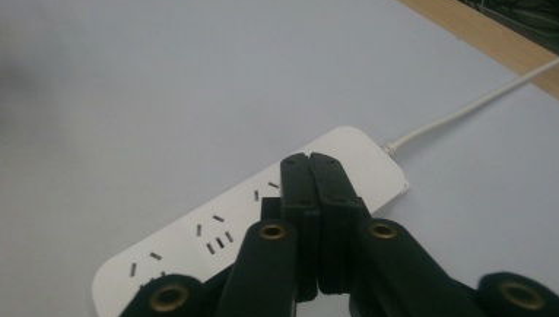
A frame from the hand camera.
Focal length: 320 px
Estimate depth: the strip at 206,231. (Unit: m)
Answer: approximately 0.194 m
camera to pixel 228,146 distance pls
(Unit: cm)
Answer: approximately 26.7 cm
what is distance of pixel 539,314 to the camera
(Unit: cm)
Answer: approximately 5.1 cm
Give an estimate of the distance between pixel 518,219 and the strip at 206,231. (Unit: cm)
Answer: approximately 22.6 cm
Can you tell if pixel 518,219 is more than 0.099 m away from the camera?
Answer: yes
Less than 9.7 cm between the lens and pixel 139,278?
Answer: no
